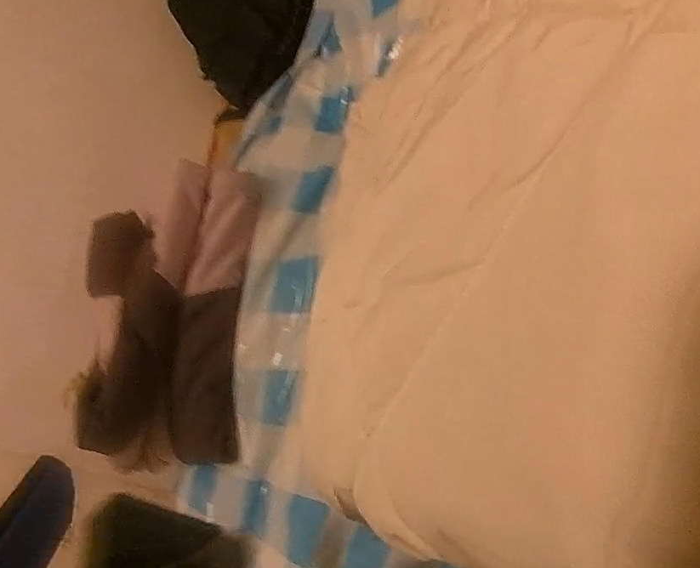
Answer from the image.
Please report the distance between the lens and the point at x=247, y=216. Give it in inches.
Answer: About 21.3 inches.
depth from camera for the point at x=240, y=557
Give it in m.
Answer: About 0.165 metres.
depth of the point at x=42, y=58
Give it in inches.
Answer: About 32.5 inches.
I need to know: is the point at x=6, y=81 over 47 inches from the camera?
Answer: No.
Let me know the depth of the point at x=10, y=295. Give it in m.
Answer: About 0.747 metres.
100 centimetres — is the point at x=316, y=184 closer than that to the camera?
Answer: Yes.
